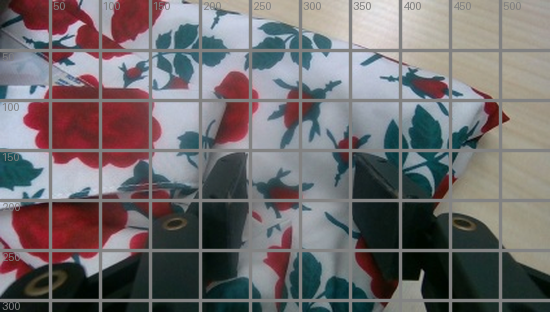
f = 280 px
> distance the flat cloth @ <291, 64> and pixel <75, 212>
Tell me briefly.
It's about 9.8 cm.
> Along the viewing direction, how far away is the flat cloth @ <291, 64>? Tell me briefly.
About 12.3 cm.
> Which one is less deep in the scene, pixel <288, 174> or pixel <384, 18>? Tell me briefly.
Pixel <288, 174> is nearer.
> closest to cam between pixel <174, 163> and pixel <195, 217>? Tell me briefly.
Pixel <195, 217> is closer to the camera.
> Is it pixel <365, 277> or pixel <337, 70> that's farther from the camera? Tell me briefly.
Pixel <337, 70> sits farther back.
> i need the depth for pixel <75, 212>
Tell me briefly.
Maybe 9.2 cm.
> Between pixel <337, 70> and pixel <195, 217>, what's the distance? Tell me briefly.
Close to 8.4 cm.
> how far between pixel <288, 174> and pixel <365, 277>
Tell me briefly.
Just about 3.9 cm.
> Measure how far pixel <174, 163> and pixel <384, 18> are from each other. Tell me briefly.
That's roughly 15.3 cm.
